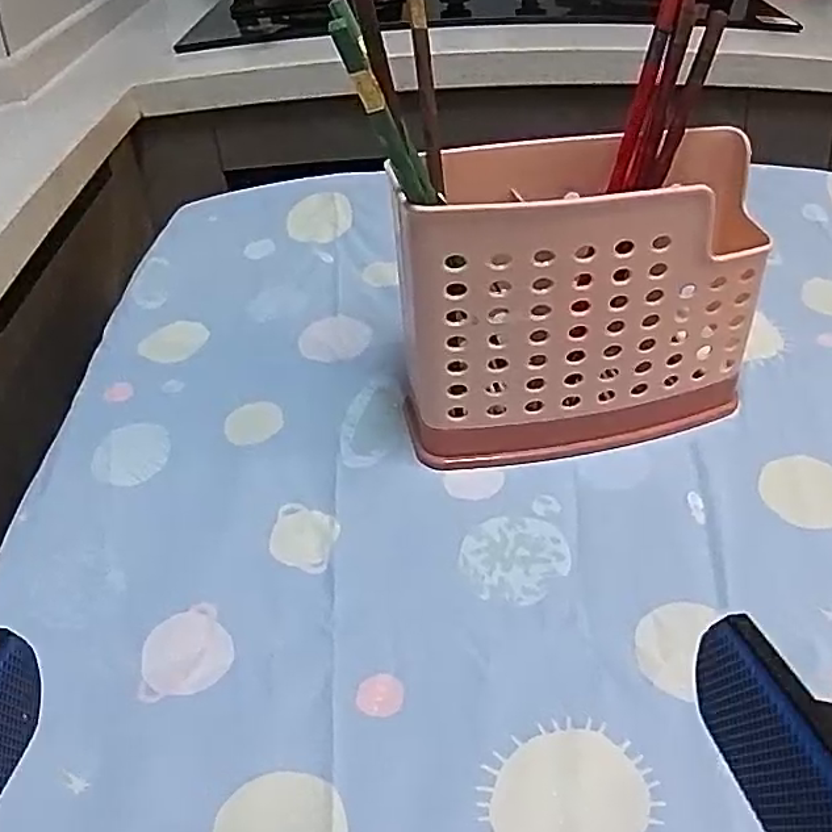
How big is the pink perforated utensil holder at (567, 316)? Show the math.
Actual size ≈ 15.1 cm
Edges: (574, 138), (599, 449)
Size in the image = sqrt((599 - 574)^2 + (449 - 138)^2) = 312 px
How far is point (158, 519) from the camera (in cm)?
39.9
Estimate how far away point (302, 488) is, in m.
0.407
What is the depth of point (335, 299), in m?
0.535
